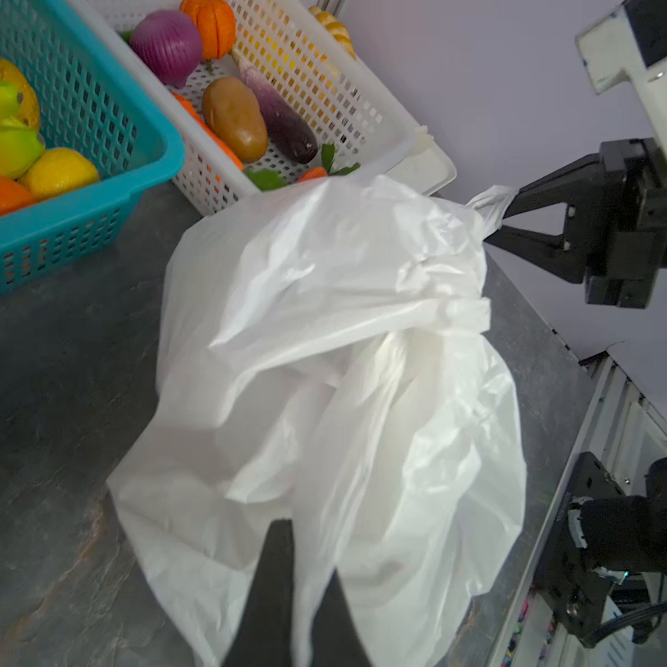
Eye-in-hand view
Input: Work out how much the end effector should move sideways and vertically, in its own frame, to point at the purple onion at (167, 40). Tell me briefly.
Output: You'd move 11.6 cm left and 16.2 cm up.
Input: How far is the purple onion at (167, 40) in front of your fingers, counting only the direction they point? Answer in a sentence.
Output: Moving straight along its axis, the tool tip reaches the level of the purple onion at (167, 40) after 40.2 cm.
